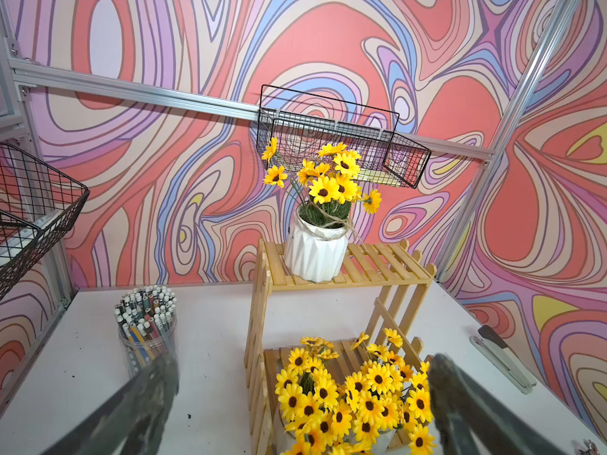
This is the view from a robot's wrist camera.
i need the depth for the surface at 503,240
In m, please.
roughly 0.819 m
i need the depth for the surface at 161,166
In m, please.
roughly 0.582 m
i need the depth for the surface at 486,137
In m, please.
roughly 0.830 m
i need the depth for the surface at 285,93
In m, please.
roughly 0.599 m
